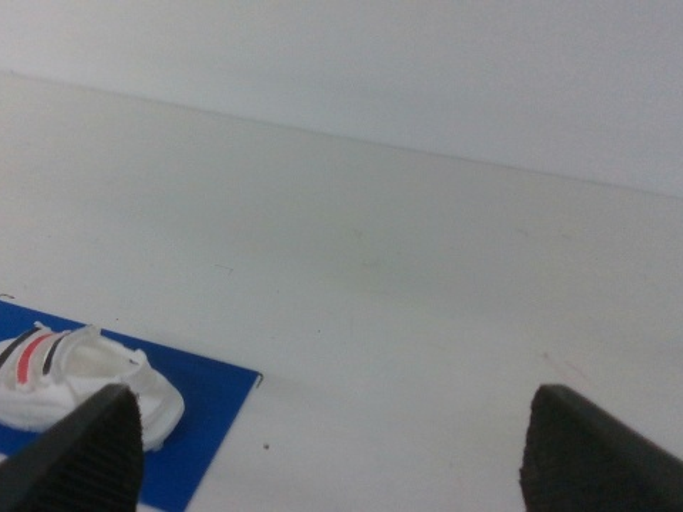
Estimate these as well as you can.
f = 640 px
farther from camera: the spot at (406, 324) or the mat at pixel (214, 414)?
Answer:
Checking the spot at (406, 324) against the mat at pixel (214, 414), the farther from the camera turns out to be the spot at (406, 324).
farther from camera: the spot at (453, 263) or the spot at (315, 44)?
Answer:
Checking the spot at (453, 263) against the spot at (315, 44), the farther from the camera turns out to be the spot at (315, 44).
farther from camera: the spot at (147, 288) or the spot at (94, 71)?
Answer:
Checking the spot at (147, 288) against the spot at (94, 71), the farther from the camera turns out to be the spot at (94, 71).
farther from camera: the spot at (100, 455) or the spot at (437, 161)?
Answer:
Checking the spot at (100, 455) against the spot at (437, 161), the farther from the camera turns out to be the spot at (437, 161).
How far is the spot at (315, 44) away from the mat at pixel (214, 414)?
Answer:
The spot at (315, 44) and the mat at pixel (214, 414) are 353mm apart.
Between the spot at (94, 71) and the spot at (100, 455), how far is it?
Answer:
The estimated distance from the spot at (94, 71) to the spot at (100, 455) is 664mm.
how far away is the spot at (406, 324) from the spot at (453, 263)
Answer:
The spot at (406, 324) lies at a distance from the spot at (453, 263) of about 78mm.
